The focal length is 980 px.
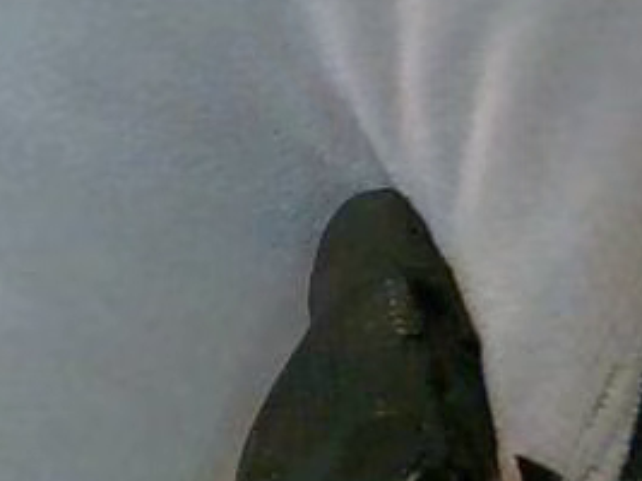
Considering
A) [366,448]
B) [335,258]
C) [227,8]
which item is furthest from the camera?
[227,8]

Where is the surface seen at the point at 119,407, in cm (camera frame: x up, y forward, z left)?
(-1.5, 9.5, 1.9)

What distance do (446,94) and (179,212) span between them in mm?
31

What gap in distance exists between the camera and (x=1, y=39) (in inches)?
4.45

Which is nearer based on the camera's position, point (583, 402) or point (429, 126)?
point (583, 402)

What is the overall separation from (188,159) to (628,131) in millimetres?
47

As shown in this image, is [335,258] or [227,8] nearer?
[335,258]

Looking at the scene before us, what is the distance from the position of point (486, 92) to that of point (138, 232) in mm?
39

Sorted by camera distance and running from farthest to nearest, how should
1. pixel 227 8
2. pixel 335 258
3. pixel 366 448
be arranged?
pixel 227 8
pixel 335 258
pixel 366 448

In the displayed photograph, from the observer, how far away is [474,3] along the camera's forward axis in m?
0.10

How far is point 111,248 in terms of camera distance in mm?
103

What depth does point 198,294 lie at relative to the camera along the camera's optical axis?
0.10 m

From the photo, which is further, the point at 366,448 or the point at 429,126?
the point at 429,126

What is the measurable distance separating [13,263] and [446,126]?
46 mm

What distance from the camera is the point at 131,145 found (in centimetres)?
10.7

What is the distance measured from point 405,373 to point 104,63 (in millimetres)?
60

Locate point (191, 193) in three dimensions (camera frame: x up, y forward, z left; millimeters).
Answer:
(5, 104, 13)

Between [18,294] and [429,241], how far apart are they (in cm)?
4.4

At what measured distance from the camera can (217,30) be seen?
0.11 meters

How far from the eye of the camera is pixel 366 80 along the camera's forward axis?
100 mm

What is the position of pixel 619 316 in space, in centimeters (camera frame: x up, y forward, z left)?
(-0.5, 6.9, -2.1)

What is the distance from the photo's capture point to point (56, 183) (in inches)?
4.18

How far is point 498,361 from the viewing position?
7.0 cm
